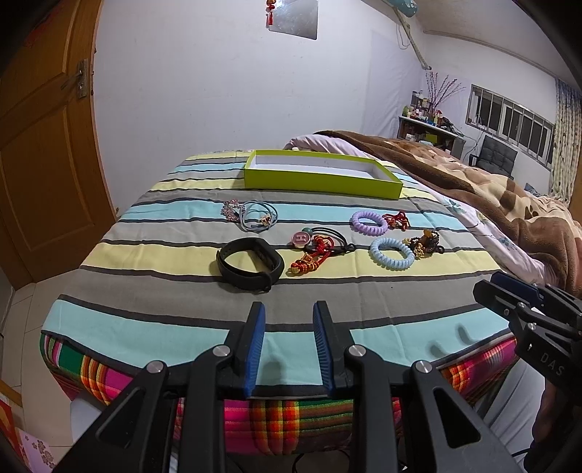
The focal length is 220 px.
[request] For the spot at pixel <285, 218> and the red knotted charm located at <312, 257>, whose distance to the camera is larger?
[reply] the spot at pixel <285, 218>
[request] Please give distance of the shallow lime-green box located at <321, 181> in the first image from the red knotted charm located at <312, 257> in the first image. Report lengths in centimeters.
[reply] 17.5 centimetres
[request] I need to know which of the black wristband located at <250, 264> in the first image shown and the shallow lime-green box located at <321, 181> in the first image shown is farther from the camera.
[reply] the shallow lime-green box
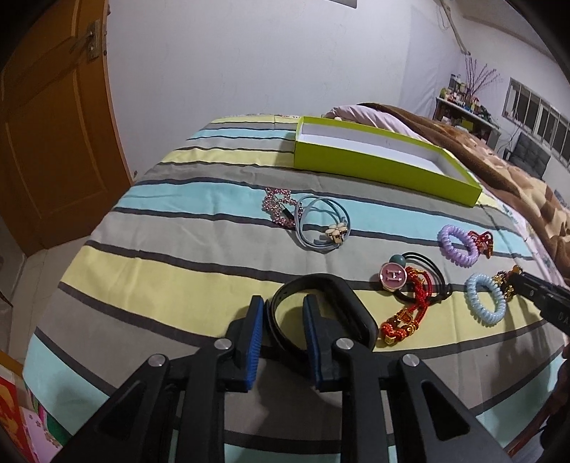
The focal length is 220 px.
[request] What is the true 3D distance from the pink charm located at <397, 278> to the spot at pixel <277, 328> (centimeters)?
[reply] 8.8 centimetres
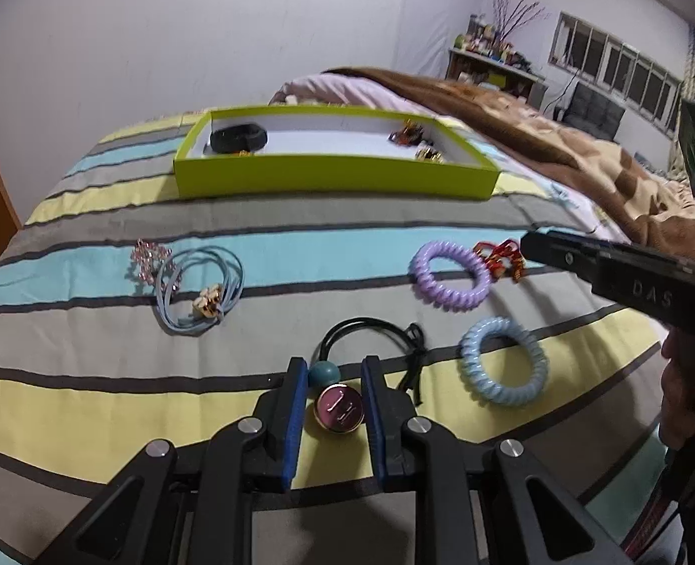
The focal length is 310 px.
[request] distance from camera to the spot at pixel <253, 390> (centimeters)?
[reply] 12.0 centimetres
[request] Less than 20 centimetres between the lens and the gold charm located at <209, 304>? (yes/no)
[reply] yes
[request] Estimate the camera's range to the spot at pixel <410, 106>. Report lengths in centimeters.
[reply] 55.4 centimetres
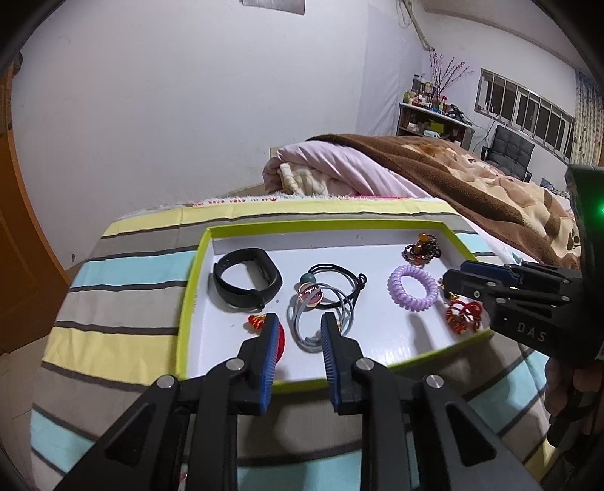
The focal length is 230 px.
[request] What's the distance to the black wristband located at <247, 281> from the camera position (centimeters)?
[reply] 20.5 centimetres
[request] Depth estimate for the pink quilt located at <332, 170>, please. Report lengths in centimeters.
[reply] 52.0 centimetres
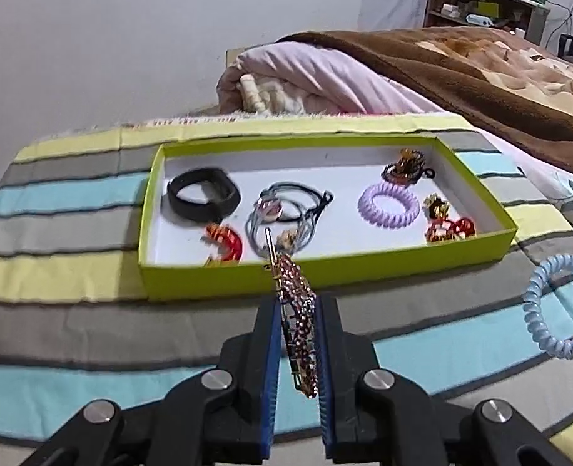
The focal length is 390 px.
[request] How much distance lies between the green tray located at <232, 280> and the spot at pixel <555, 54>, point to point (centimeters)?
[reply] 254.1 centimetres
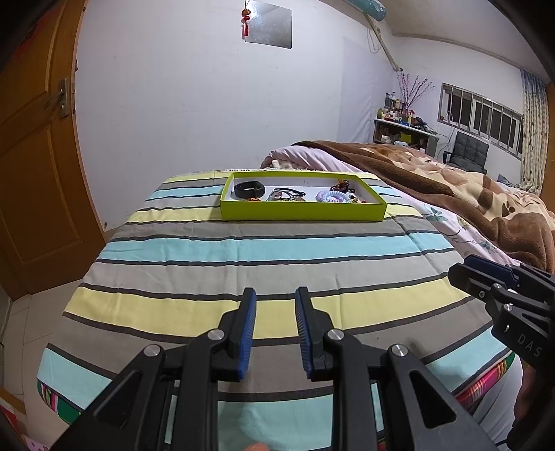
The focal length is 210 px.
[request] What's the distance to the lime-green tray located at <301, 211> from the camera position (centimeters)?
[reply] 32.3 centimetres
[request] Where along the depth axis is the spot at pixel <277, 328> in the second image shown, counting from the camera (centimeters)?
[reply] 10.2 centimetres
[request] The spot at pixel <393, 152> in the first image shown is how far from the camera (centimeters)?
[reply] 72.8 centimetres
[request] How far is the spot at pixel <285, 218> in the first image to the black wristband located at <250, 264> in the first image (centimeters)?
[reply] 9.6 centimetres
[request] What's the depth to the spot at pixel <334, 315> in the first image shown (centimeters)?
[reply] 17.0 centimetres
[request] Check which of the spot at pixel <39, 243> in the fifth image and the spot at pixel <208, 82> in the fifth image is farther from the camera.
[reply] the spot at pixel <208, 82> in the fifth image
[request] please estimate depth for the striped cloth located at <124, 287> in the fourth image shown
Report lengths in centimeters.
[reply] 18.8 centimetres
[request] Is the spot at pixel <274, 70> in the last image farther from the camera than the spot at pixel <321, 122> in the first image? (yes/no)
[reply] no
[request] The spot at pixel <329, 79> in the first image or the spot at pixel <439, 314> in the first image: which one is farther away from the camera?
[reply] the spot at pixel <329, 79> in the first image
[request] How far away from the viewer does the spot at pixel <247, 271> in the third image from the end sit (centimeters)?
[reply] 21.5 centimetres
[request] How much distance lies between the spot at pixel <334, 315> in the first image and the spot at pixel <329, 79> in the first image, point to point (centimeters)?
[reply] 180.5 centimetres
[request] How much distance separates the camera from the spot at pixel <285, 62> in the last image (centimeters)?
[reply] 116.4 centimetres
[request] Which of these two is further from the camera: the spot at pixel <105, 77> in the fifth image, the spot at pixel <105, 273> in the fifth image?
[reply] the spot at pixel <105, 77> in the fifth image
